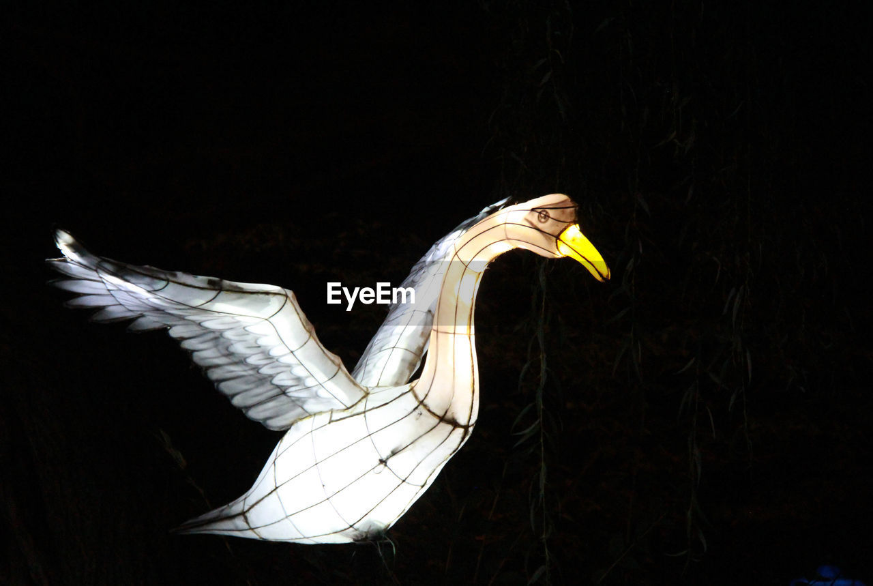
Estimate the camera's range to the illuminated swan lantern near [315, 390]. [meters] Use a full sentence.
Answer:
The illuminated swan lantern near [315, 390] sits 2.782 meters from the camera.
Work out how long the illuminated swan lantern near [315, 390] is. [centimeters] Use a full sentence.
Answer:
The actual length of the illuminated swan lantern near [315, 390] is close to 170.0 centimeters.
